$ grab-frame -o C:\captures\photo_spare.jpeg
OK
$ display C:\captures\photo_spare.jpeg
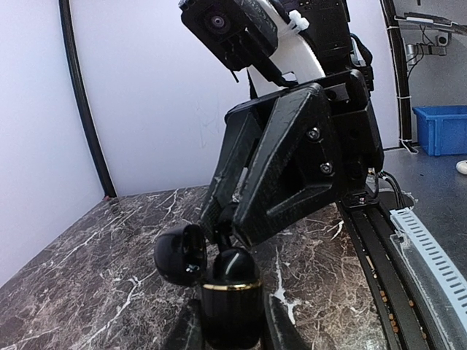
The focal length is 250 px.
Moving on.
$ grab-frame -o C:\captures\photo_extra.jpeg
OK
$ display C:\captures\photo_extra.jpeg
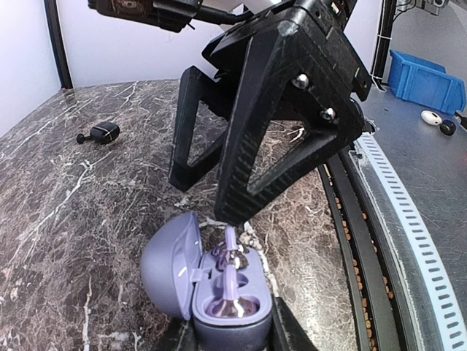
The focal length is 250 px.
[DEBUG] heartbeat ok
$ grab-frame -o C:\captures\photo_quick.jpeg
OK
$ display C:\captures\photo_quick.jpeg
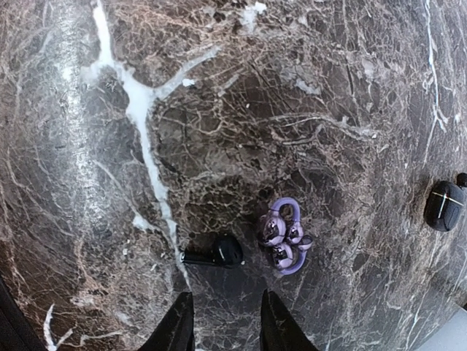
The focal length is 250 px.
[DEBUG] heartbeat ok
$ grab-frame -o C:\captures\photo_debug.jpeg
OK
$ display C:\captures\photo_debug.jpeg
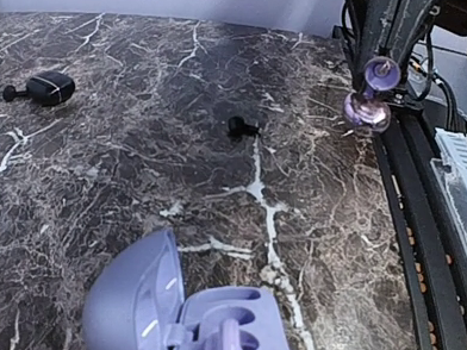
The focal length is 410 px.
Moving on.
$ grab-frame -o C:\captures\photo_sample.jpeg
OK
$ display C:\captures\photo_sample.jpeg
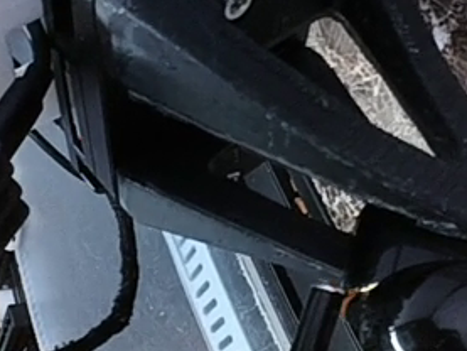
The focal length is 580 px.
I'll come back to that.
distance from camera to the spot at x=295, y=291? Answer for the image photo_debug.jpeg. 24.9 cm.
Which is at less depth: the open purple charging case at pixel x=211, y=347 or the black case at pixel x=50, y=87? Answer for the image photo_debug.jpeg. The open purple charging case.
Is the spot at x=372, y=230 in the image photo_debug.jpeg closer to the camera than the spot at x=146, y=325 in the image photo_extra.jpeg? Nope.
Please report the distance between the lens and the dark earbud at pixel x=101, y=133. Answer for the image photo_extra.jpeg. 37.7 cm.
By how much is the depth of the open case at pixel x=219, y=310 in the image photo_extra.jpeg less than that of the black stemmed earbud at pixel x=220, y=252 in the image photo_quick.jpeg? 4.8 cm.
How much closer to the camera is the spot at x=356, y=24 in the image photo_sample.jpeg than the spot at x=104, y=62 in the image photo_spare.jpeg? 59.2 cm.
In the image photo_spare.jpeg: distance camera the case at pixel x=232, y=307 6.9 cm.
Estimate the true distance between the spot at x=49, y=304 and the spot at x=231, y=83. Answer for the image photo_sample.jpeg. 54.5 cm.
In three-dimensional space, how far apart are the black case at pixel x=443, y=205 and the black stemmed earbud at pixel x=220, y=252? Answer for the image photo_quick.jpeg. 18.6 cm.
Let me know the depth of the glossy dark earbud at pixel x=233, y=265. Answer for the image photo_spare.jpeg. 7.8 cm.
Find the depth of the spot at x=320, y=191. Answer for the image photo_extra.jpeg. 29.4 cm.
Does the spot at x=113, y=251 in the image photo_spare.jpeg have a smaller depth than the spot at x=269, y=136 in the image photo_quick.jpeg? Nope.
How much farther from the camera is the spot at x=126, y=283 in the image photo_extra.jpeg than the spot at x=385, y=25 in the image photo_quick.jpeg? 7.9 cm.
